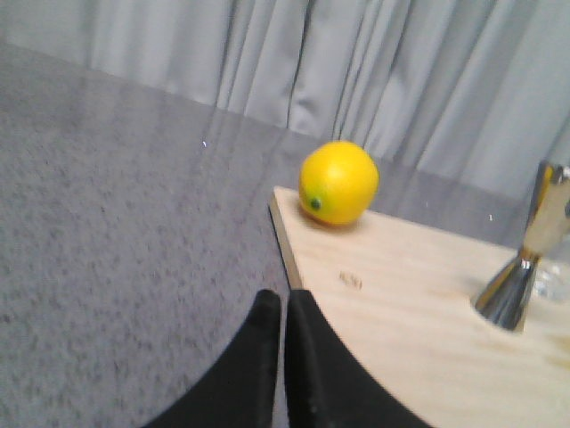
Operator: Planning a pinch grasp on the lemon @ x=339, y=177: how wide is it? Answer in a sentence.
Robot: It measures about 7.3 cm.
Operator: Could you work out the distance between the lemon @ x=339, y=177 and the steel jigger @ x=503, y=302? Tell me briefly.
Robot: Straight line: 15.0 cm.
